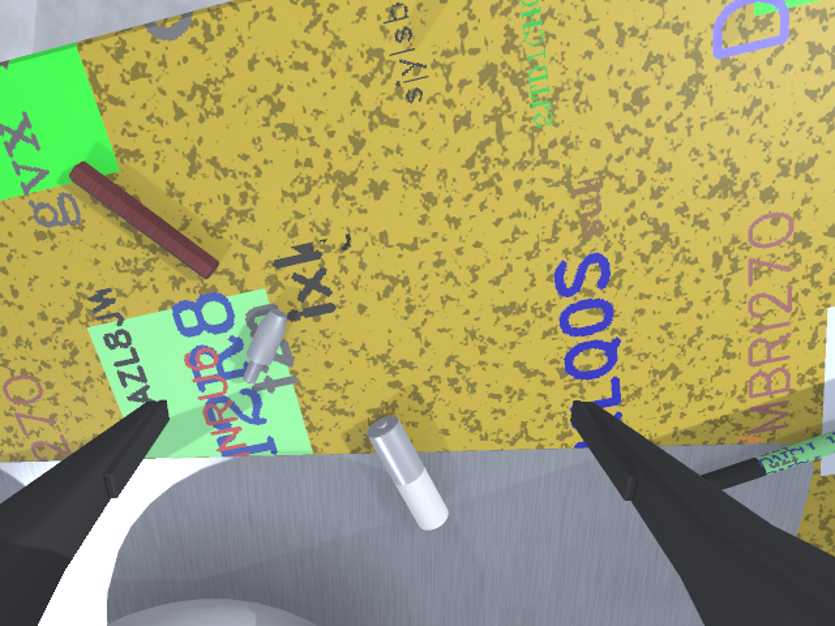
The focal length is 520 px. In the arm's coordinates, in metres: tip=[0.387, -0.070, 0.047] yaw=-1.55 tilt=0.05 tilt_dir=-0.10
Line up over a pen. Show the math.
Pen: at (808, 450)
Where the gripper would land: (367, 306)
Offset right in the picture ≈ 0.181 m
Offset up in the picture ≈ -0.060 m
Picture right, in the arm's axes = (cos(yaw), sin(yaw)) = (cos(-1.55), sin(-1.55)) = (0.021, -1.000)
Picture up, in the arm's axes = (-sin(yaw), cos(yaw)) = (1.000, 0.021)
Move = offset right × picture right + offset up × picture up = 0.181 × (0.021, -1.000) + (-0.060) × (1.000, 0.021) = (-0.056, -0.182) m
Target = tip + move = (0.387, -0.070) + (-0.056, -0.182) = (0.331, -0.252) m
Distance to move = √((-0.056)² + (-0.182)²) = 0.190 m
Lined up already (within 0.02 m)? 0.190 ≥ 0.02, so no
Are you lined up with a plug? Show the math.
Plug: at (265, 343)
Where the gripper would land: (367, 306)
Offset right in the picture ≈ -0.039 m
Offset up in the picture ≈ -0.012 m
Picture right, in the arm's axes = (cos(yaw), sin(yaw)) = (cos(-1.55), sin(-1.55)) = (0.021, -1.000)
Picture up, in the arm's axes = (-sin(yaw), cos(yaw)) = (1.000, 0.021)
Move = offset right × picture right + offset up × picture up = -0.039 × (0.021, -1.000) + (-0.012) × (1.000, 0.021) = (-0.013, 0.039) m
Target = tip + move = (0.387, -0.070) + (-0.013, 0.039) = (0.374, -0.031) m
Distance to move = √((-0.013)² + 0.039²) = 0.041 m
Lined up (within 0.02 m)? 0.041 ≥ 0.02, so no
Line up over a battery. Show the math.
Battery: at (407, 472)
Where the gripper would land: (367, 306)
Offset right in the picture ≈ 0.016 m
Offset up in the picture ≈ -0.066 m
Picture right, in the arm's axes = (cos(yaw), sin(yaw)) = (cos(-1.55), sin(-1.55)) = (0.021, -1.000)
Picture up, in the arm's axes = (-sin(yaw), cos(yaw)) = (1.000, 0.021)
Move = offset right × picture right + offset up × picture up = 0.016 × (0.021, -1.000) + (-0.066) × (1.000, 0.021) = (-0.066, -0.017) m
Target = tip + move = (0.387, -0.070) + (-0.066, -0.017) = (0.321, -0.087) m
Distance to move = √((-0.066)² + (-0.017)²) = 0.068 m
Lined up already (within 0.02 m)? 0.068 ≥ 0.02, so no
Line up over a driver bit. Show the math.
Driver bit: at (144, 219)
Where the gripper would land: (367, 306)
Offset right in the picture ≈ -0.080 m
Offset up in the picture ≈ 0.035 m
Picture right, in the arm's axes = (cos(yaw), sin(yaw)) = (cos(-1.55), sin(-1.55)) = (0.021, -1.000)
Picture up, in the arm's axes = (-sin(yaw), cos(yaw)) = (1.000, 0.021)
Move = offset right × picture right + offset up × picture up = -0.080 × (0.021, -1.000) + 0.035 × (1.000, 0.021) = (0.033, 0.081) m
Target = tip + move = (0.387, -0.070) + (0.033, 0.081) = (0.420, 0.011) m
Distance to move = √(0.033² + 0.081²) = 0.087 m
Lined up already (within 0.02 m)? 0.087 ≥ 0.02, so no
